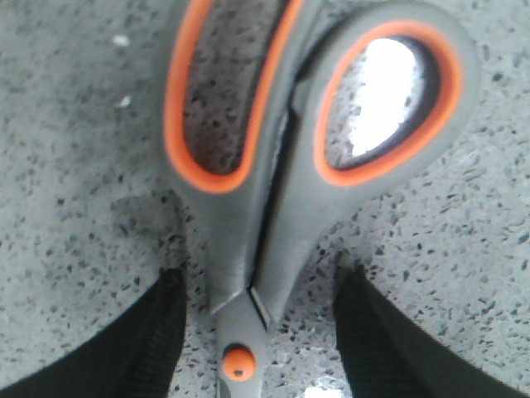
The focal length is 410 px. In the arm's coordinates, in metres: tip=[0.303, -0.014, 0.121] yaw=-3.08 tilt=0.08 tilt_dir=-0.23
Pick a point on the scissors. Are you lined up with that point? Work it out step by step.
Scissors: at (272, 206)
Where the gripper would land: (265, 286)
Offset right in the picture ~ 0.000 m
Offset up in the picture ~ 0.024 m
Picture right, in the arm's axes = (cos(yaw), sin(yaw)) = (cos(-3.08), sin(-3.08)) = (-0.998, -0.062)
Picture up, in the arm's axes = (-sin(yaw), cos(yaw)) = (0.062, -0.998)
Move = offset right * picture right + offset up * picture up = 0.000 * (-0.998, -0.062) + 0.024 * (0.062, -0.998) = (0.001, -0.024) m
Goal = tip + move = (0.303, -0.014) + (0.001, -0.024) = (0.304, -0.038) m
Length of the move = sqrt(0.001**2 + (-0.024)**2) = 0.024 m
Lined up (within 0.02 m)? 0.024 >= 0.02, so no
